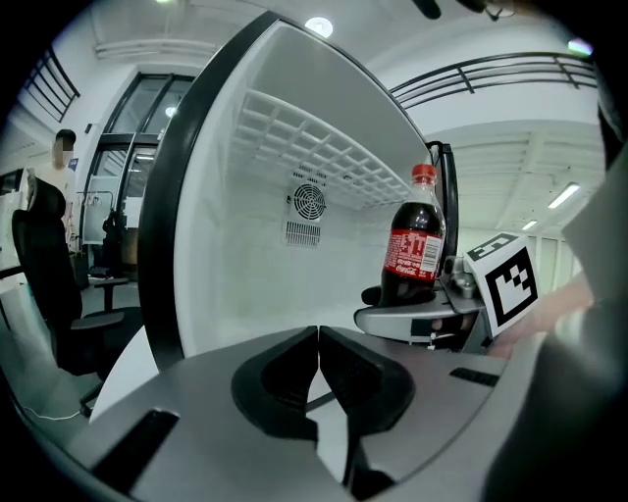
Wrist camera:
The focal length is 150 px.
The camera is separated from the surface at (431, 143) by 25.2 cm.
The camera is separated from the surface at (343, 141) by 16.0 cm.
The camera is separated from the surface at (410, 222) by 12.4 cm.
